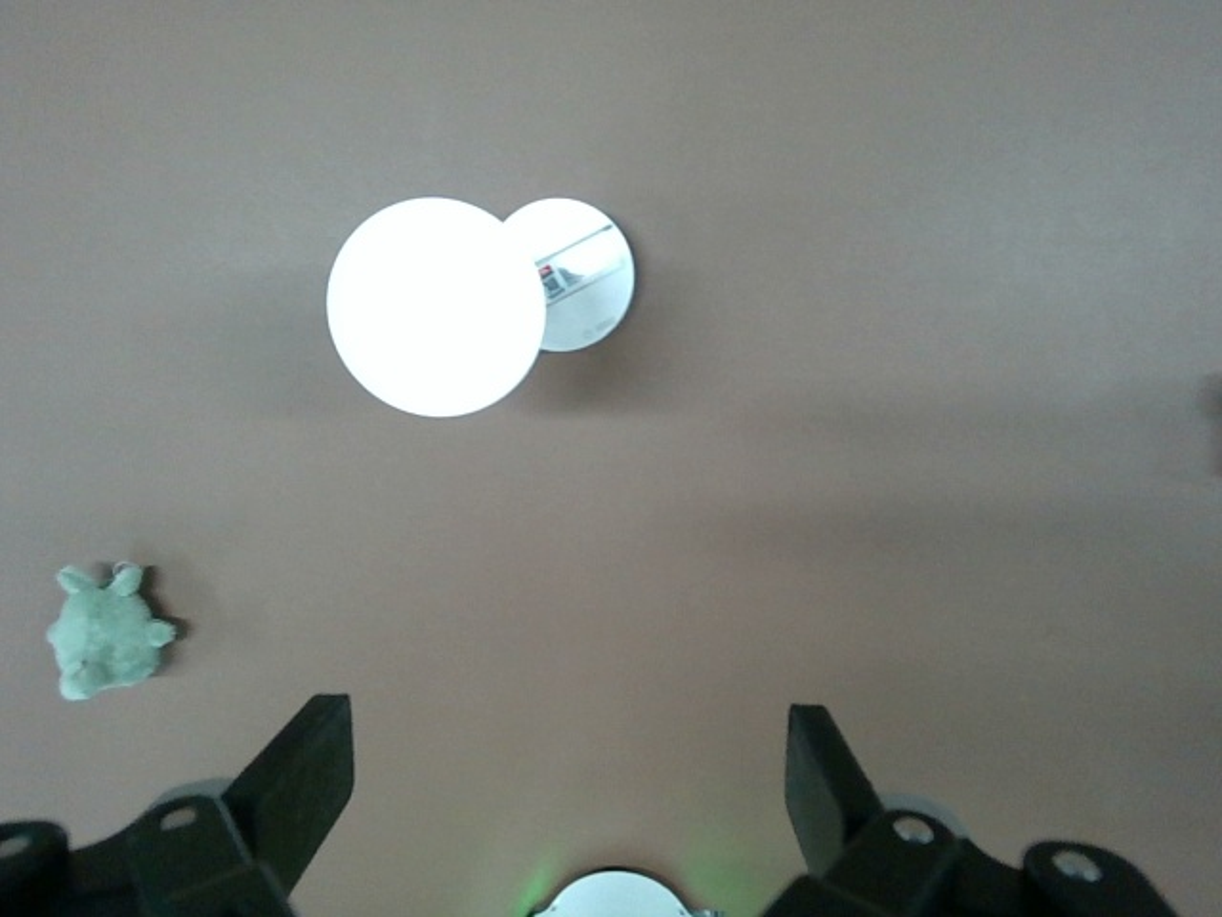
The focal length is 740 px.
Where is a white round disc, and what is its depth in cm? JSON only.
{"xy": [434, 297], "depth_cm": 40.3}
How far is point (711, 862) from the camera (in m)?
0.721
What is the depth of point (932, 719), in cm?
68.1
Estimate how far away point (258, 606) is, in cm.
68.5
